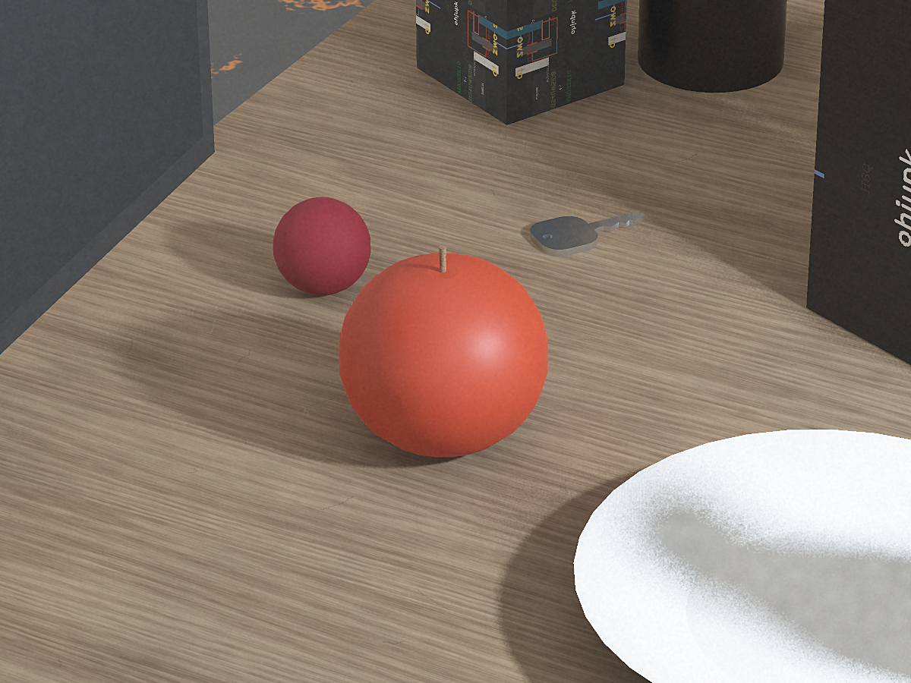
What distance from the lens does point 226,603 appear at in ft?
3.83

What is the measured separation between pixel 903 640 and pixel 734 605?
0.198 ft

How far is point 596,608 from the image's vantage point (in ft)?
3.71

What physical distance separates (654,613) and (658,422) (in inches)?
5.36

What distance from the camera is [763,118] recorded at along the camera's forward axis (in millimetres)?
1478

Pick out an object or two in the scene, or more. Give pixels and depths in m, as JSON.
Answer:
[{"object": "key", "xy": [575, 233], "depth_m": 1.385}]

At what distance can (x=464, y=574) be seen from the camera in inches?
46.57

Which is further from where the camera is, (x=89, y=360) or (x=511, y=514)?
(x=89, y=360)

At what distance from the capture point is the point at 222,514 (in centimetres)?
121.6

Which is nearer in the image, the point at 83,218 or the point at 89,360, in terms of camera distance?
the point at 83,218

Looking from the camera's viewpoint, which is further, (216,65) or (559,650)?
(216,65)

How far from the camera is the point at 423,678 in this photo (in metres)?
1.13

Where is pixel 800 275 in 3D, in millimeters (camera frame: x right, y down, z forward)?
(142, -27, 1361)

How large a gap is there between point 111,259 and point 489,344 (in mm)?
231

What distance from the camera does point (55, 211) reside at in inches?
43.34

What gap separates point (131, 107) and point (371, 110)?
14.13 inches

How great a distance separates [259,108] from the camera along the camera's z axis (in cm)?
148.9

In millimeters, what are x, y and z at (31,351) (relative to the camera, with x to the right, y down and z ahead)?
(-168, 4, 1313)
